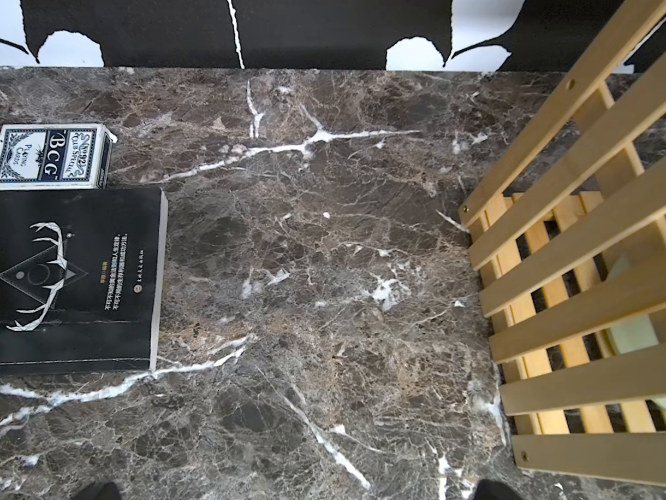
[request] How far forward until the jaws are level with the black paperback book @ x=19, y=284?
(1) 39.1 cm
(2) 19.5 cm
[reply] 2
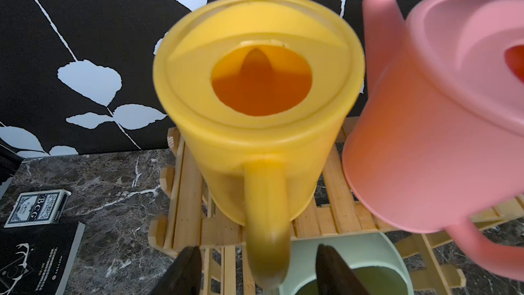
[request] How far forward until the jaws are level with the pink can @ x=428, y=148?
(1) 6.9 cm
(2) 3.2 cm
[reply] 2
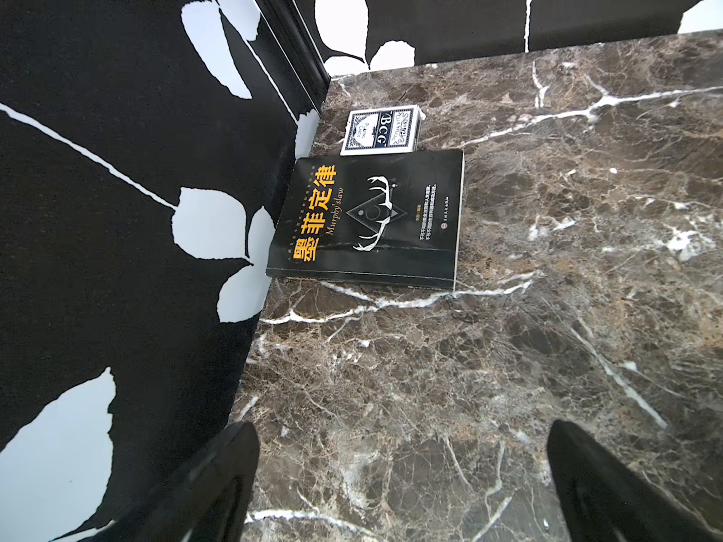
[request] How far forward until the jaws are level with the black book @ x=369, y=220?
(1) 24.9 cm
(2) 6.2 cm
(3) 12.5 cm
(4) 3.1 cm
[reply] 1
